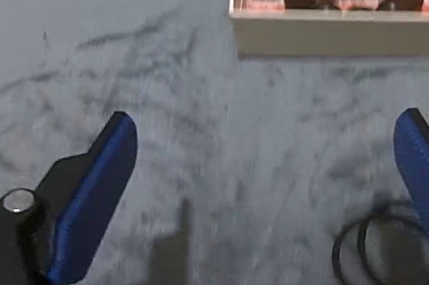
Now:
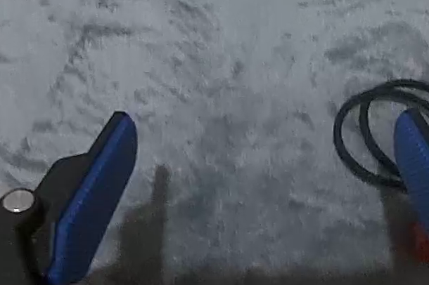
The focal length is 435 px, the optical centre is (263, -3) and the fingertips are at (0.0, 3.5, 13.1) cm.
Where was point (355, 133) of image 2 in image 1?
[353, 256]
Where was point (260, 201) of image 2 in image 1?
out of view
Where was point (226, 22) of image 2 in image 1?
[228, 139]
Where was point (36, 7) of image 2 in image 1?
[40, 112]
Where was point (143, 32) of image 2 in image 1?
[147, 149]
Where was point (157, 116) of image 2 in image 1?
[162, 237]
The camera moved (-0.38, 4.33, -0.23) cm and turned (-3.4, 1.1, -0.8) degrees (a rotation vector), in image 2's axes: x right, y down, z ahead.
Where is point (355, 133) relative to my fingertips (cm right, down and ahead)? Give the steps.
Match in image 1: (353, 256)
Lens distortion: too large to triangulate
Depth by eye ≈ 15.7 cm
Right of the camera ≈ 3.5 cm
Down from the camera ≈ 5.2 cm
From the fingertips = (right, down, depth) - fingertips = (3.5, 5.2, 15.7) - (0.0, 3.5, 13.1) = (3.5, 1.7, 2.6) cm
Between the fingers? no
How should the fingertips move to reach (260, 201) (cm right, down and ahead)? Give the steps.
Match in image 1: out of view, so can't triangulate
Depth by eye ≈ 14.1 cm
Right of the camera ≈ -0.1 cm
Down from the camera ≈ 7.2 cm
From the fingertips = (right, down, depth) - fingertips = (-0.1, 7.2, 14.1) - (0.0, 3.5, 13.1) = (-0.1, 3.7, 1.0) cm
Between the fingers? no
